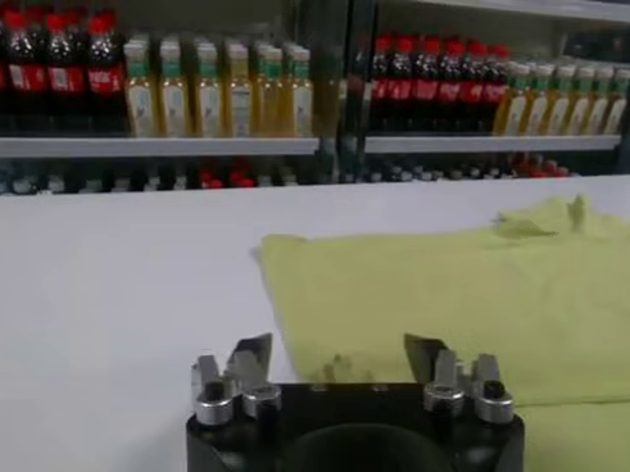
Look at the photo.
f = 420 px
Question: Which of these two is further from the camera: pixel column 481, row 85, pixel column 520, row 252? Tell me briefly.
Answer: Pixel column 481, row 85 lies farther out.

Question: Which of these two is further from the camera: pixel column 277, row 76, pixel column 136, row 350? Tell me briefly.
Answer: Pixel column 277, row 76 lies farther out.

Question: Which of these two is further from the camera: pixel column 558, row 314, pixel column 454, row 75? Tell me briefly.
Answer: Pixel column 454, row 75 lies farther out.

